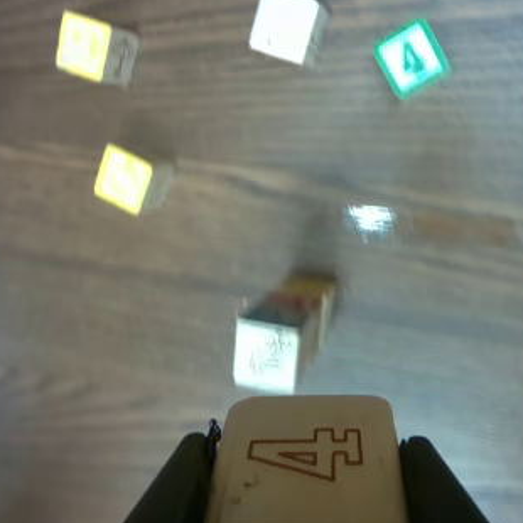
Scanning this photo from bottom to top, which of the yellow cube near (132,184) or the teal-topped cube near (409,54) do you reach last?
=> The teal-topped cube
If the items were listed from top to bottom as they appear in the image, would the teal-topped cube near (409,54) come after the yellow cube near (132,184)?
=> No
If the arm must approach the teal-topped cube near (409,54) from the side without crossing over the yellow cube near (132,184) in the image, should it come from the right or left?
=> Right
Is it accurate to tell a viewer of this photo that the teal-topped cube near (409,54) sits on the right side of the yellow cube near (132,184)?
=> Yes
